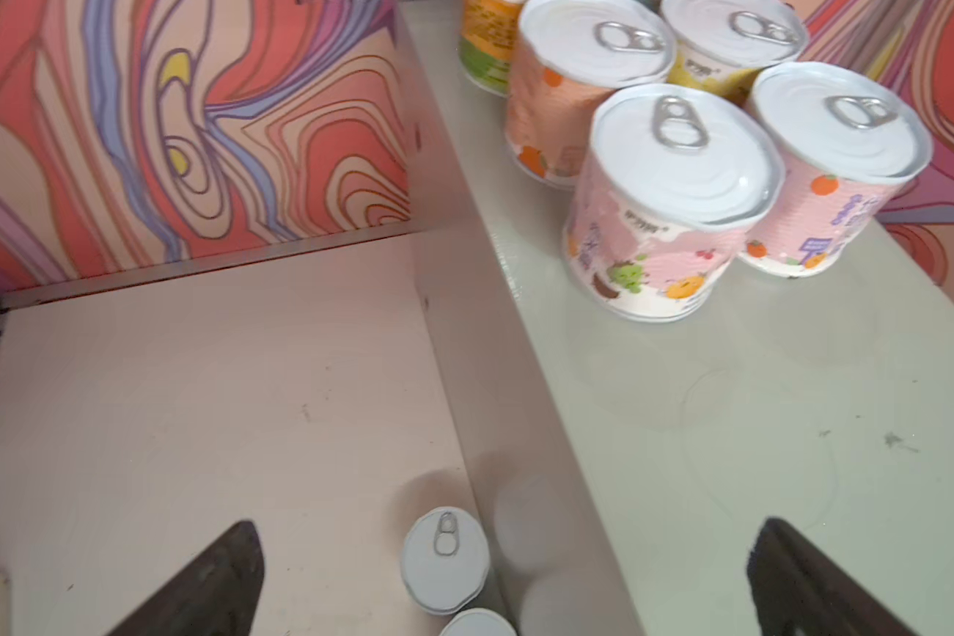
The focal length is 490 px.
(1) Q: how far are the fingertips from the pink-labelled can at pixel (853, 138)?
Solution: roughly 21.8 cm
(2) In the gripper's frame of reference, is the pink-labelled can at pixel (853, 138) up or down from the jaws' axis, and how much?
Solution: 4.1 cm up
